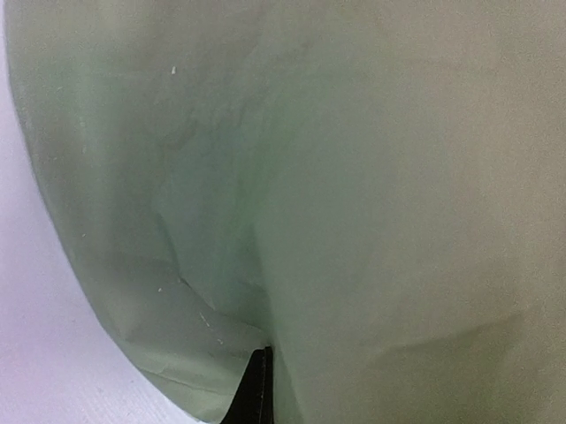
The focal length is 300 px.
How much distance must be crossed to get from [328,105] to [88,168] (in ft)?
0.488

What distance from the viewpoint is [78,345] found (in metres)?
0.144

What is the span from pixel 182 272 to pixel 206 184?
0.056 m

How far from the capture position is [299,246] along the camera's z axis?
14.9 centimetres

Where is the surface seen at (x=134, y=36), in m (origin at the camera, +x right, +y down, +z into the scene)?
(-0.093, -0.113, 0.163)

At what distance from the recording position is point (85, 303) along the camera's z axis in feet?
0.503

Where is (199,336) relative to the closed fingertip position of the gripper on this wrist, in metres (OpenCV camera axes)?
(-0.046, 0.027, 0.073)

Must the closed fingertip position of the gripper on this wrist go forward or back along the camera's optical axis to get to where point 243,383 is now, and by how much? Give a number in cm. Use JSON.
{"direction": "back", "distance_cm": 2.4}

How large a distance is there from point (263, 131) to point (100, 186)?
4.18 inches

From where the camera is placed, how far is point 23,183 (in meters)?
0.147

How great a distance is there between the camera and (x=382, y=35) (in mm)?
150

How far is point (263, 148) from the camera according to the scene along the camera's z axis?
0.156 metres

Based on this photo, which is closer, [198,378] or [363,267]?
[363,267]

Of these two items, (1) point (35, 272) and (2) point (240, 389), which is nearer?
(2) point (240, 389)

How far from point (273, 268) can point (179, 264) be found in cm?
6.0

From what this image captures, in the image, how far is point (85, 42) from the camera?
16.2 cm

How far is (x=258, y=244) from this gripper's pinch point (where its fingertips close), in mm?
70

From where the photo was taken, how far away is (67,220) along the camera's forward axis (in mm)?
159

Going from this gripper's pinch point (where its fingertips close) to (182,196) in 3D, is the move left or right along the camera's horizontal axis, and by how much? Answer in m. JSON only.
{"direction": "left", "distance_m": 0.054}

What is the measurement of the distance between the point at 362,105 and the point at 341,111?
0.012 m

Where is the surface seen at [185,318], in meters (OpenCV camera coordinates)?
(-0.054, 0.068, 0.168)

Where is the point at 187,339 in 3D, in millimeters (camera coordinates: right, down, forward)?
(-53, 81, 166)

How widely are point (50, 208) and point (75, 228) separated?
23 mm

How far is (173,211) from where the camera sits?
0.560 ft

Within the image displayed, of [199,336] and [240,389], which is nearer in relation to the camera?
[240,389]
